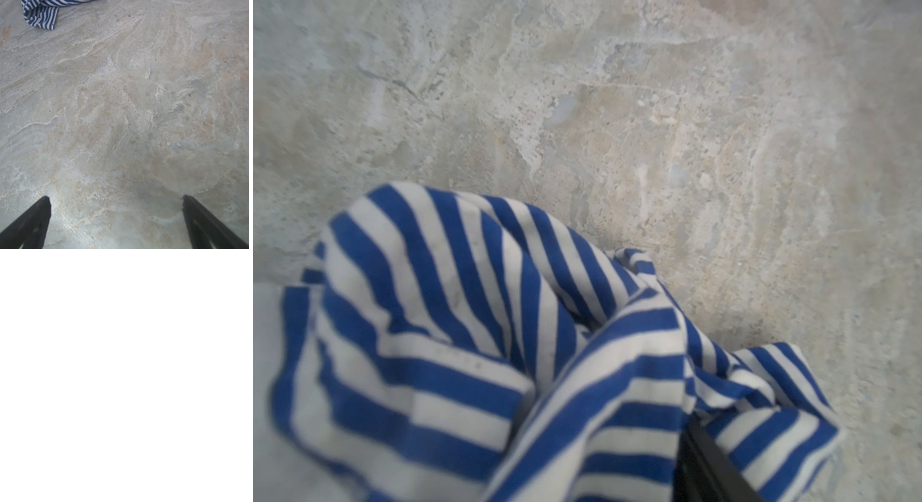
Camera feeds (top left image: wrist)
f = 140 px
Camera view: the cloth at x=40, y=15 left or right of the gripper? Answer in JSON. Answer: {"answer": "left"}
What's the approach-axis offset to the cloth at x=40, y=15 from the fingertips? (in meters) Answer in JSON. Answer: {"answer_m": 0.312}
